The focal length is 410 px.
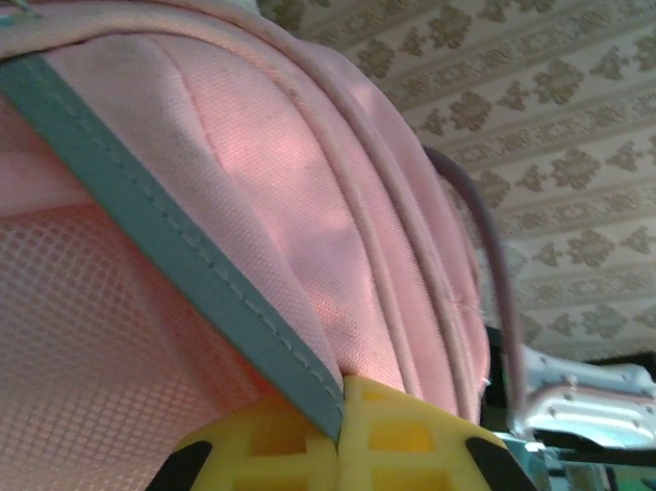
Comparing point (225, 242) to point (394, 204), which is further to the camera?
point (394, 204)

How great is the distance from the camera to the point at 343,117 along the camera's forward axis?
0.131 metres

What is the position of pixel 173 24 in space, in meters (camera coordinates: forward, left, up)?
(0.102, 0.039, 0.056)

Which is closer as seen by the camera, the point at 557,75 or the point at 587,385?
the point at 587,385

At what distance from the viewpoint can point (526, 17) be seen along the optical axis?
62.2cm

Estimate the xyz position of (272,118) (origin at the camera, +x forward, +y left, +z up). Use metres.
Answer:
(0.112, 0.015, 0.035)

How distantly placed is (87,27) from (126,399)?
0.278ft

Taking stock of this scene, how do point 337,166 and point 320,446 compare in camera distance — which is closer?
point 320,446

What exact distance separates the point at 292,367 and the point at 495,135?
719 mm

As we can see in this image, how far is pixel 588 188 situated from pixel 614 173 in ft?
0.137

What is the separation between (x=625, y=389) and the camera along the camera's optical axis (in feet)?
1.019

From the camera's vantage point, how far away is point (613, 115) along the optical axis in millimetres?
617

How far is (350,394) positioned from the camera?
7.9cm

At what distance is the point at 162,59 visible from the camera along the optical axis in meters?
0.094

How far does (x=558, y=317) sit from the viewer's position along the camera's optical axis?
747 mm

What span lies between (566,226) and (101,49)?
29.89 inches

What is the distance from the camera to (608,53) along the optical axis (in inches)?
23.45

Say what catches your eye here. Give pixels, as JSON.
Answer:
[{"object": "open-weave mesh panel", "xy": [87, 350]}, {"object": "smooth stitched grey trim band", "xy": [171, 256]}]
